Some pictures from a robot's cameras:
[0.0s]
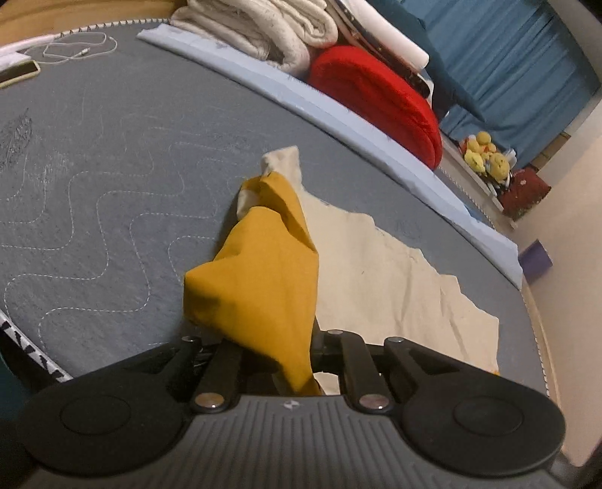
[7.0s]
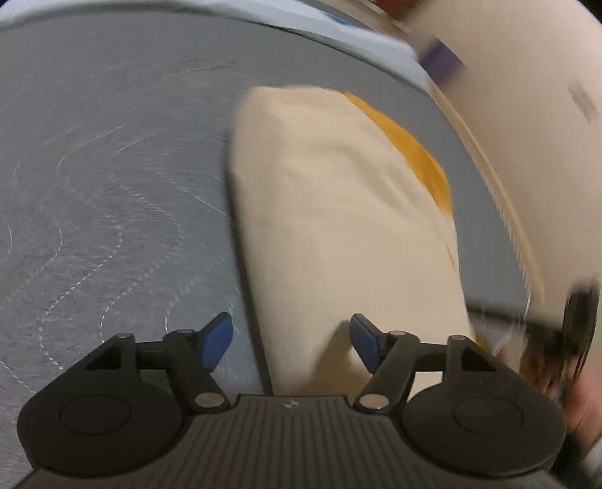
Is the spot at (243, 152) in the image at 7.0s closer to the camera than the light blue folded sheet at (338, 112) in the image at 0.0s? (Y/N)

Y.

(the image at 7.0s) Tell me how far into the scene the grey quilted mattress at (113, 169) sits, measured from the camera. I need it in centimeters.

About 19.8 cm.

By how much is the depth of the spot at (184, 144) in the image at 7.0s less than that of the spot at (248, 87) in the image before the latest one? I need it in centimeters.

40.5 cm.

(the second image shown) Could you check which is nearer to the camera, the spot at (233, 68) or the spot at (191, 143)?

The spot at (191, 143).

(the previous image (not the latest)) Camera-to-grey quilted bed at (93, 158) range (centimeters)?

About 28.2 cm.

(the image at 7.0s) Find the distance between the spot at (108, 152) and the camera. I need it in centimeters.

About 20.1 cm.

